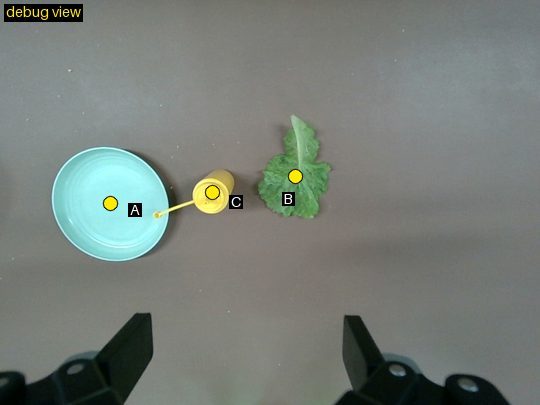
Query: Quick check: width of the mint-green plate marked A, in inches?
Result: Side to side, the width of the mint-green plate marked A is about 7.9 inches.
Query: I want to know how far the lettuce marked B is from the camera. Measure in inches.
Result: Measured from the camera, the lettuce marked B is 21.5 inches away.
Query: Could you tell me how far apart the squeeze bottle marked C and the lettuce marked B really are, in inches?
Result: The distance from the squeeze bottle marked C to the lettuce marked B is 6.9 inches.
